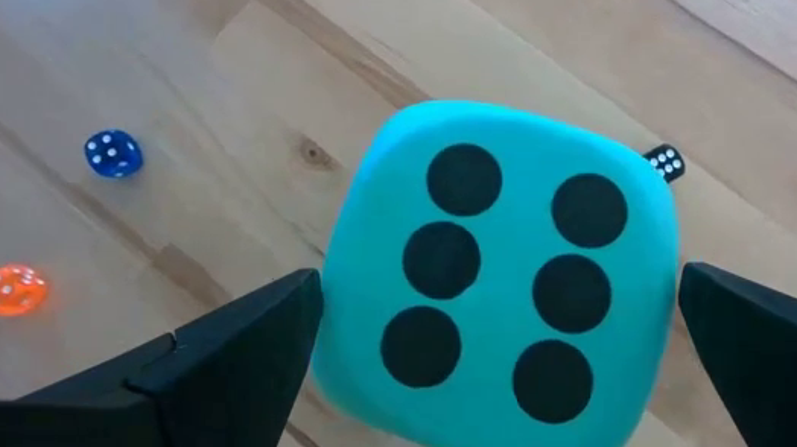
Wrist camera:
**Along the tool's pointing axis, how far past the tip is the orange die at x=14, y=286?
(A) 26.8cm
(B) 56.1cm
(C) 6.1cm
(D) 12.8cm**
C

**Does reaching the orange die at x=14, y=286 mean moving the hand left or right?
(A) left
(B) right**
A

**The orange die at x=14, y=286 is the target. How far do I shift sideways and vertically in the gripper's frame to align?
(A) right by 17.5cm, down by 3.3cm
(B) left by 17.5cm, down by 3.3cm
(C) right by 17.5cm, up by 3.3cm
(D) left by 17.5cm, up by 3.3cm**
B

